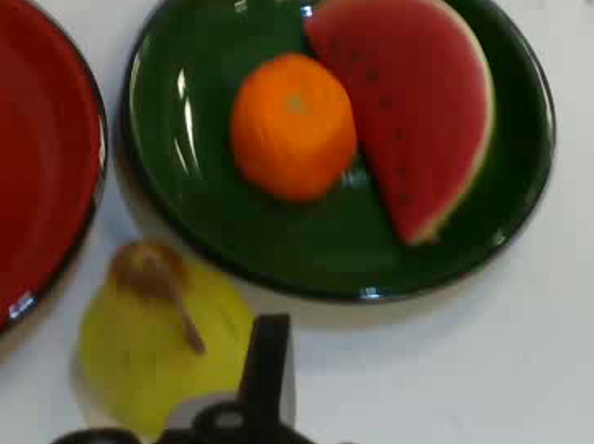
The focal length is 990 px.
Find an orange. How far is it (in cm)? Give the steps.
Position in the image: (291, 110)
Edge pixels: (293, 54), (293, 200)
Apparent span = 200 − 54 = 146 px
Real span ≈ 7.3 cm
Depth = focal length × real span ÷ apparent span = 990 × 7.3 ÷ 146 = 49.5 cm
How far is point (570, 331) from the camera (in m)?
0.49
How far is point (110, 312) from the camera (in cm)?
39.3
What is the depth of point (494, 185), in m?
0.50
